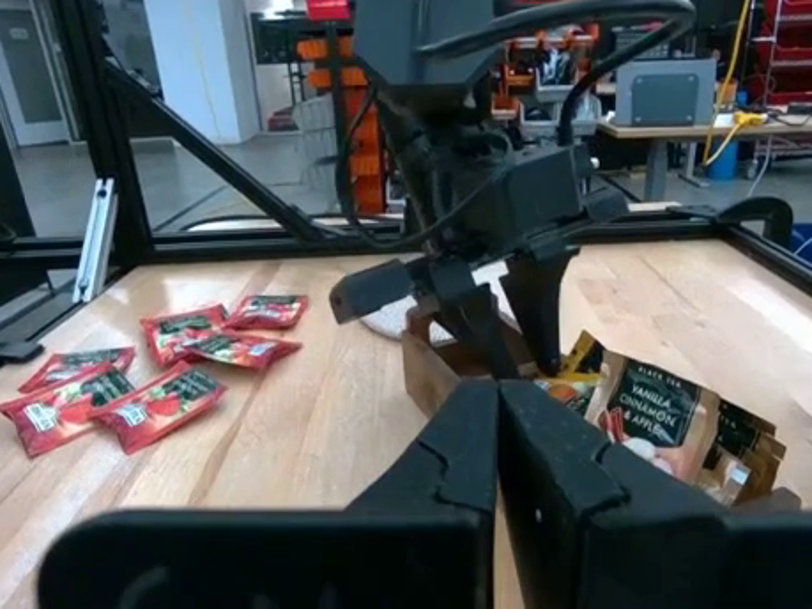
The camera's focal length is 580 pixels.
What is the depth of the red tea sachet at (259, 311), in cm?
56.4
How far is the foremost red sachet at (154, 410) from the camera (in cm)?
38.7
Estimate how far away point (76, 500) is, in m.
0.324
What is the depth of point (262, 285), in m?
0.627
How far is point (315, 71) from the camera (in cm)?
266.2
